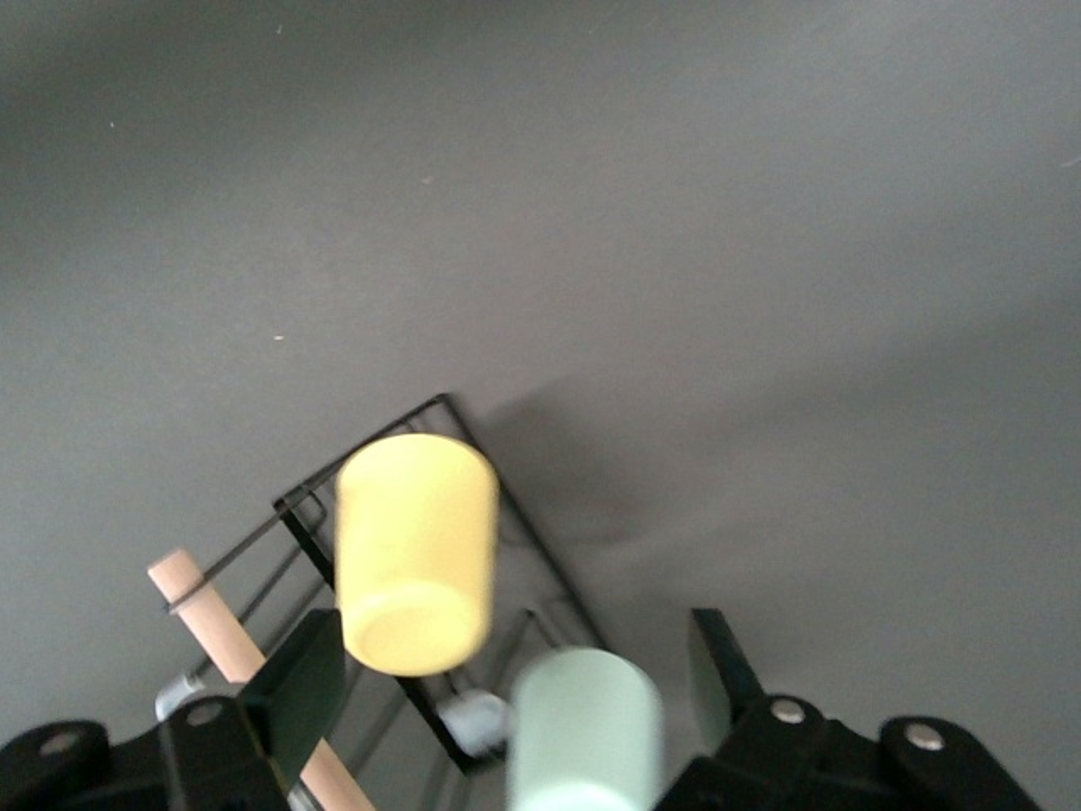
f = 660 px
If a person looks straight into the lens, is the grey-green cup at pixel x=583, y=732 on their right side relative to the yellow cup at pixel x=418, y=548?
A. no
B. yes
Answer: A. no
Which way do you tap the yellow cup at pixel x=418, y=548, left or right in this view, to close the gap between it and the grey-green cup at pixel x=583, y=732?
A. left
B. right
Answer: B. right
